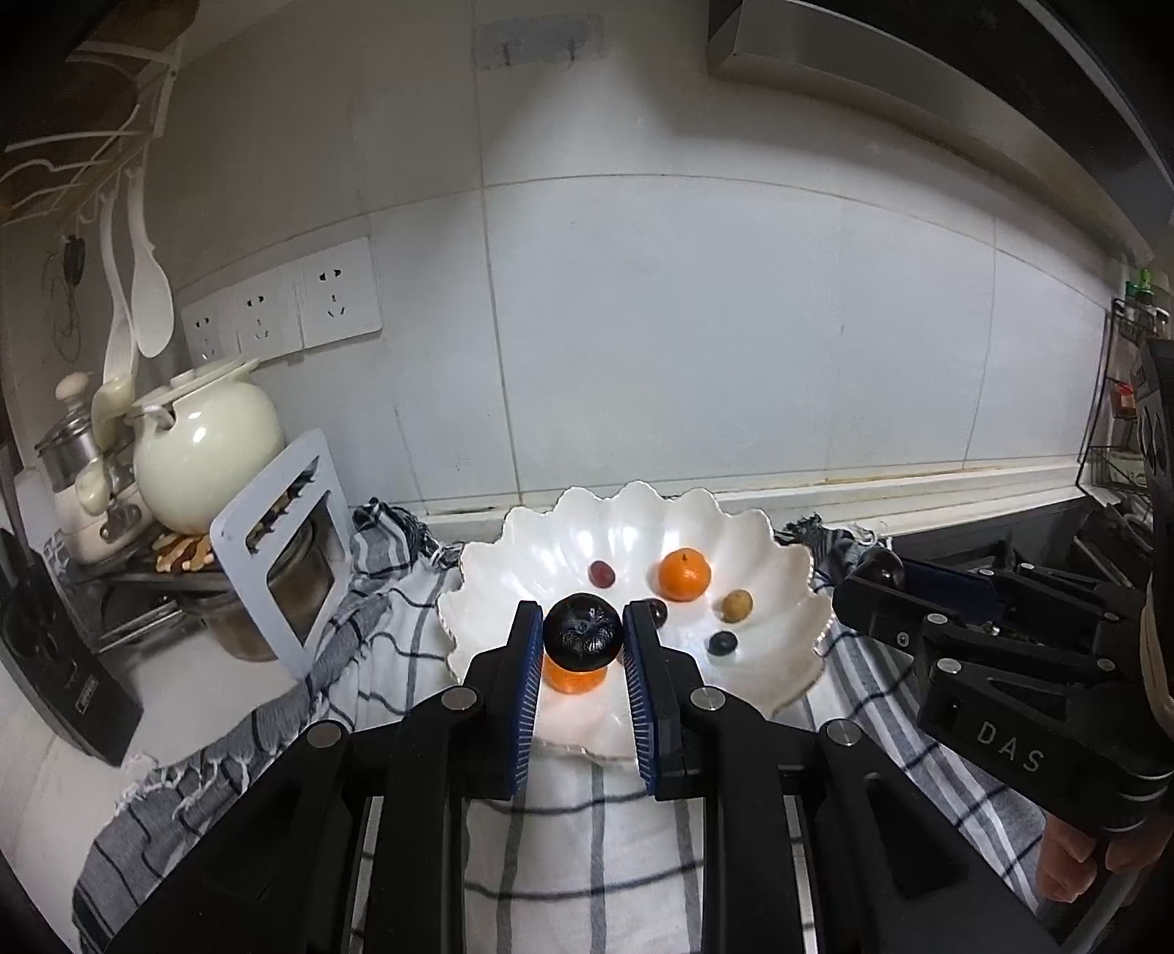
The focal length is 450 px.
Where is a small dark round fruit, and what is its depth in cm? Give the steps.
Location: (580, 627)
Opposite edges: (582, 593), (582, 671)
Size in pixels = 671 - 593 = 78 px
Physical size: about 2.2 cm
Distance = focal length * physical size / size in pixels = 450 * 2.2 / 78 = 12.7 cm
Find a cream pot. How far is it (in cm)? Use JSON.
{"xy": [210, 432], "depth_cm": 26.3}
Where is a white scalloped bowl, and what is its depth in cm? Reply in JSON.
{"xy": [544, 555], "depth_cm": 40.1}
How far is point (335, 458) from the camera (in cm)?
42.7
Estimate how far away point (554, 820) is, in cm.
22.5
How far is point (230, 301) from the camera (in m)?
0.323
